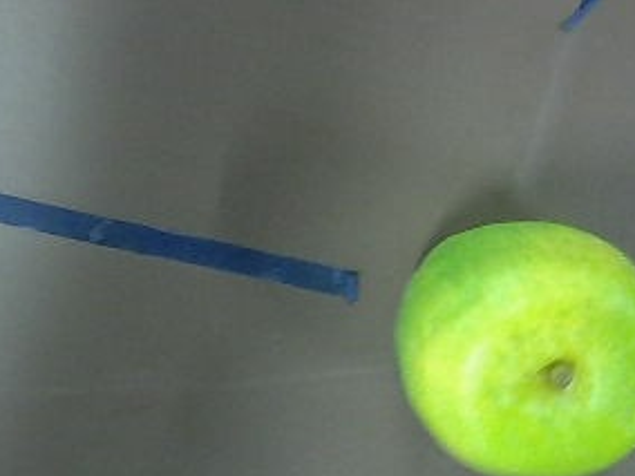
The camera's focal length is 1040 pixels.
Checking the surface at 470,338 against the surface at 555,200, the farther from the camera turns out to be the surface at 555,200.
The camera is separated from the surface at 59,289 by 15.5 inches.
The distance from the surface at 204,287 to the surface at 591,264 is 5.7 inches.
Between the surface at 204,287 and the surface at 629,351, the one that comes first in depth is the surface at 629,351.
